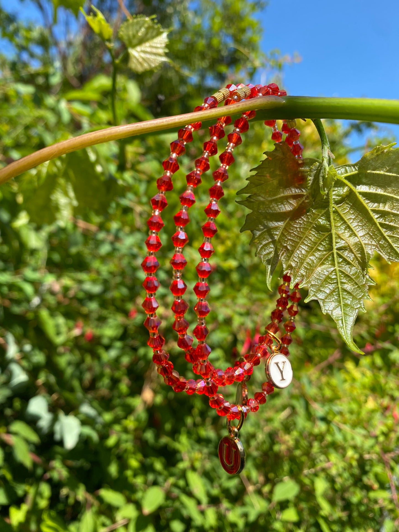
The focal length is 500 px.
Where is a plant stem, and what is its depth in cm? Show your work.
Pixel: (323, 140)
Endpoints: (317, 118), (329, 165)
Size in pixels = sqrt((329 - 317)^2 + (165 - 118)^2) = 49 px
Real size ≈ 1.5 cm
Depth = focal length * real size / size in pixels = 500 * 1.5 / 49 = 15.3 cm
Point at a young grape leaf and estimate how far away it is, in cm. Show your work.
Pixel: (144, 42)
Endpoints: (135, 16), (152, 68)
Size in pixels = sqrt((152 - 135)^2 + (68 - 16)^2) = 55 px
Real size ≈ 2.6 cm
Depth = focal length * real size / size in pixels = 500 * 2.6 / 55 = 23.6 cm
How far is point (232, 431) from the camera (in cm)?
18.0
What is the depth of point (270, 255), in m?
0.169
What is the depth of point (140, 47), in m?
0.241
